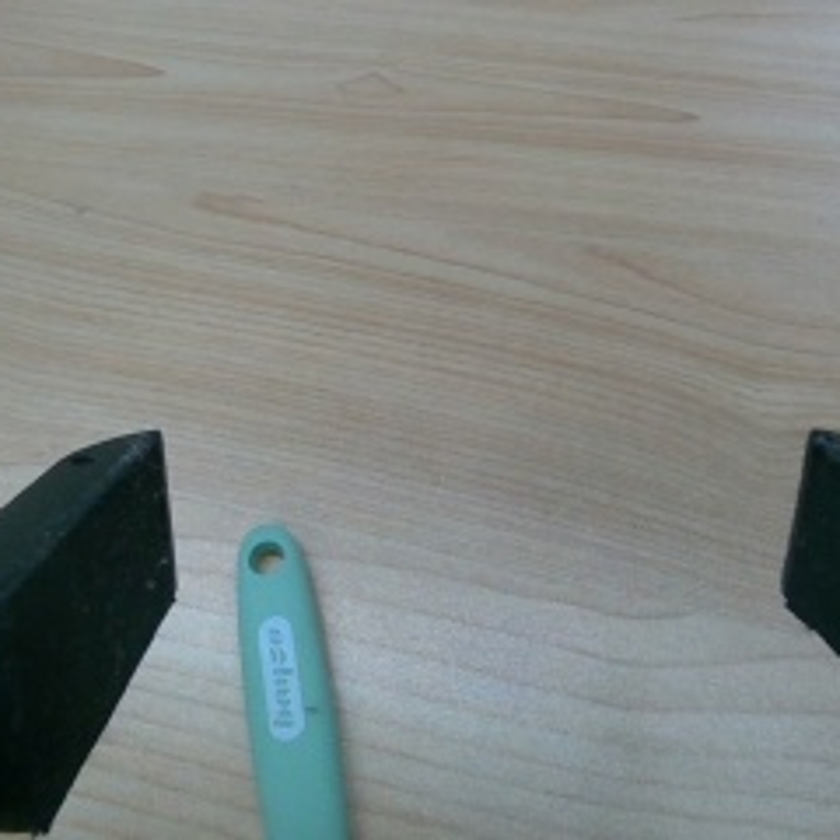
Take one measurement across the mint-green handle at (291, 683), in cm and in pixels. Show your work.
True size ≈ 1.6 cm
Edge pixels: (246, 689), (326, 679)
Apparent size = √((326 − 246)² + (689 − 679)²) = 81 px
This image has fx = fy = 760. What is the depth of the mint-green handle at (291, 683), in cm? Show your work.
Distance = focal length × true size ÷ apparent size = 760 × 1.6 ÷ 81 = 15.0 cm
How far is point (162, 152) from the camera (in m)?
0.238
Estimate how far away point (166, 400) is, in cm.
19.5
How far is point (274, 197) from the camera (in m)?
0.226
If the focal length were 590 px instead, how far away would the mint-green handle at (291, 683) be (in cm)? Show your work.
Distance = focal length × true size ÷ apparent size = 590 × 1.6 ÷ 81 = 11.7 cm
